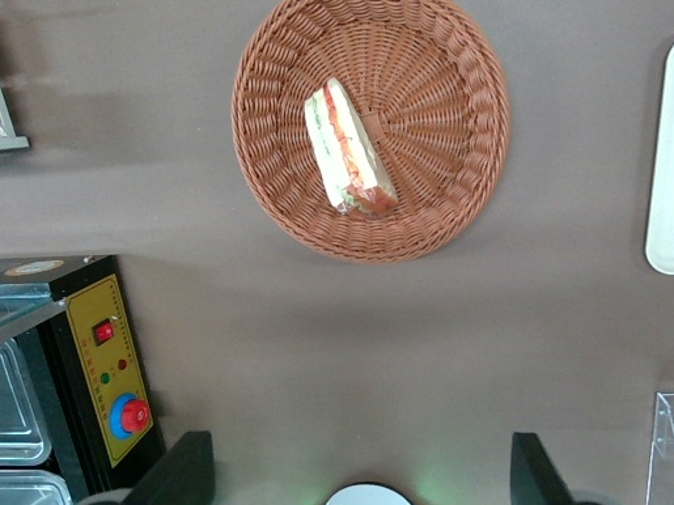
I need to move sideways to line up with the sandwich at 348,145, and the move is 1.6 inches left.
The sandwich at 348,145 has a depth from the camera of 20.0 inches.
In the wrist view, the vertical jog that puts the tool tip in line with the sandwich at 348,145 is 4.9 inches up.
